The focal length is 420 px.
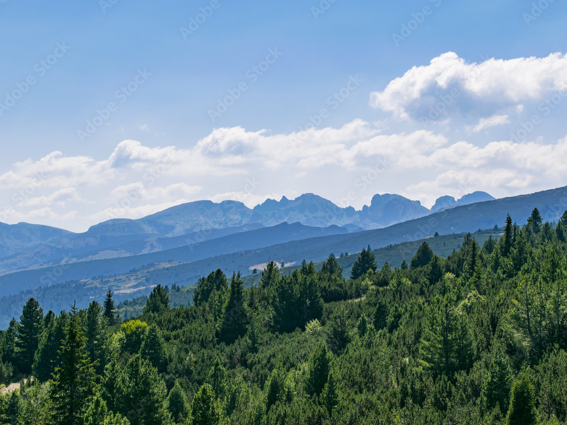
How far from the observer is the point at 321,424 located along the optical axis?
39923 millimetres

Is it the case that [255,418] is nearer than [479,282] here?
Yes

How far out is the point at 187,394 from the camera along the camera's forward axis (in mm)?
62448

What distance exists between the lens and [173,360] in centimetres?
7337

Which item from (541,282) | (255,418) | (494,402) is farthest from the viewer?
(541,282)

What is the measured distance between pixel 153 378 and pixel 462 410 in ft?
100

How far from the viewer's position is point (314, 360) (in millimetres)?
47672

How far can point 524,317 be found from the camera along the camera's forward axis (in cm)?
4476

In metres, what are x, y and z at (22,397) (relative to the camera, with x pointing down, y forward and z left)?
(23.20, 52.75, 32.63)

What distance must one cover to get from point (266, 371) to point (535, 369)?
123ft

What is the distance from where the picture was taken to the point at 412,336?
57.0m

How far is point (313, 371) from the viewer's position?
47.5 meters

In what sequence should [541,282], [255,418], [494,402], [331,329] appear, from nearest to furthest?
1. [494,402]
2. [255,418]
3. [541,282]
4. [331,329]

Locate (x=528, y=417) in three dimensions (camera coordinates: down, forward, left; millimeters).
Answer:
(14499, 29929, -17292)

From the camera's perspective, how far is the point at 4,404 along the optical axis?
5062 cm

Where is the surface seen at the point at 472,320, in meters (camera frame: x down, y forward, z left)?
(13.84, 54.10, -24.10)

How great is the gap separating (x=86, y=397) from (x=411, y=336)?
132 feet

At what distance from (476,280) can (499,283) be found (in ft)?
16.7

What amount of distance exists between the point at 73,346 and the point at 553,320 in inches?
1840

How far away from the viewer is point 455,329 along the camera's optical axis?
44.9m

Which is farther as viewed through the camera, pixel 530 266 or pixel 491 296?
pixel 530 266

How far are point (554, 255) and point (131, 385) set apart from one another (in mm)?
63273
